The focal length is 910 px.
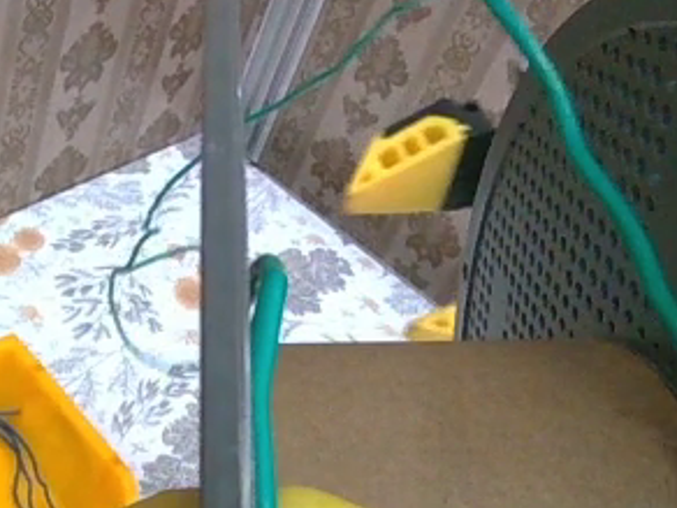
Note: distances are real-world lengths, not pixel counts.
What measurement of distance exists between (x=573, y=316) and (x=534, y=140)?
37 millimetres

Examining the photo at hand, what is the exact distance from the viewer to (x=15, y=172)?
0.79 m

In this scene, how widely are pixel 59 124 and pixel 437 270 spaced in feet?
1.48

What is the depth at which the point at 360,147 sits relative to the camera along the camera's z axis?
3.354 ft

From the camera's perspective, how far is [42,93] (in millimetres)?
750

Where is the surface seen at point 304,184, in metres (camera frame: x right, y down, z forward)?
(-0.042, -0.084, 1.083)

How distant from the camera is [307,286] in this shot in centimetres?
90.8

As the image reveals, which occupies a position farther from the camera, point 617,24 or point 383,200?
point 383,200

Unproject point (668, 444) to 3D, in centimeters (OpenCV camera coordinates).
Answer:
(4.4, 2.6, 13.1)

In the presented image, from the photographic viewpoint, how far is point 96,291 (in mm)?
791

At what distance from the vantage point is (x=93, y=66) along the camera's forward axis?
2.570ft

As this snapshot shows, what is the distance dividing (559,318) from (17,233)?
71.5 centimetres

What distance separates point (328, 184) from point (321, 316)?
234mm

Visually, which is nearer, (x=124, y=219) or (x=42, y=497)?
(x=42, y=497)

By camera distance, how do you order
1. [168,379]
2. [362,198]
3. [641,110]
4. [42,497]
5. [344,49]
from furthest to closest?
[344,49], [168,379], [42,497], [362,198], [641,110]

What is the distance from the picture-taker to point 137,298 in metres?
0.81

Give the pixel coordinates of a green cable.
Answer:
(562, 100)

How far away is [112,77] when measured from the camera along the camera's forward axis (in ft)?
2.69
